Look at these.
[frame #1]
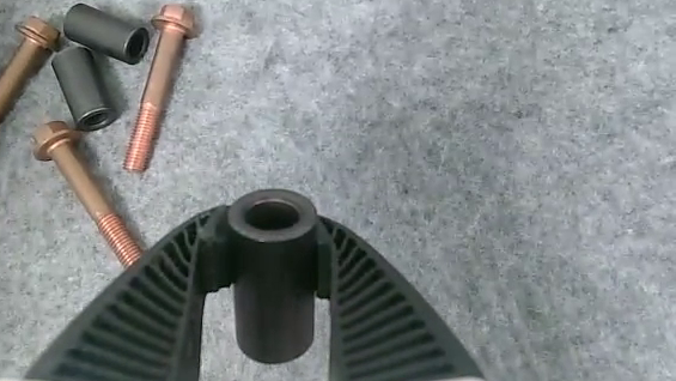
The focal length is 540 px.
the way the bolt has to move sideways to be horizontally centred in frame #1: right.
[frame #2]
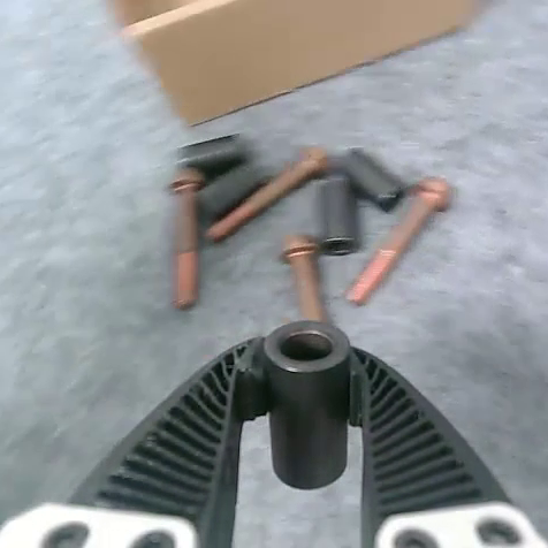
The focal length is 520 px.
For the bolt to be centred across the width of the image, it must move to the left.
